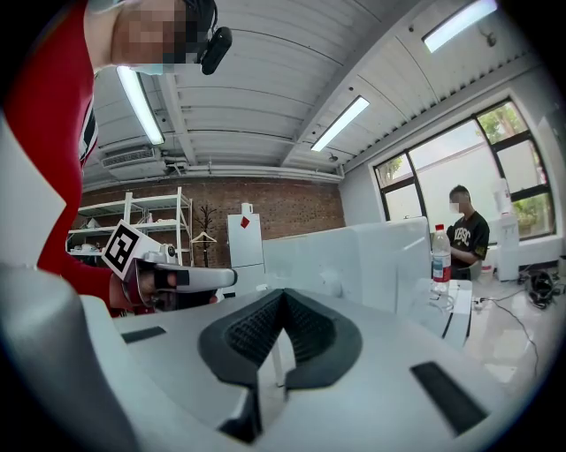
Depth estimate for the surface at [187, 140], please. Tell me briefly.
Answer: The camera is separated from the surface at [187, 140] by 166 centimeters.
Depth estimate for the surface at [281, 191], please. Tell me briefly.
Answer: The camera is separated from the surface at [281, 191] by 306 centimeters.
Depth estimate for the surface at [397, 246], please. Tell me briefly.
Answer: The camera is separated from the surface at [397, 246] by 15 centimeters.
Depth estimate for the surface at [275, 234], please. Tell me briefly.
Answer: The camera is separated from the surface at [275, 234] by 288 centimeters.
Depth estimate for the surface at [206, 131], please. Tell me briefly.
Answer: The camera is separated from the surface at [206, 131] by 171 centimeters.
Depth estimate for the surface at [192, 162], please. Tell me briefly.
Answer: The camera is separated from the surface at [192, 162] by 220 centimeters.
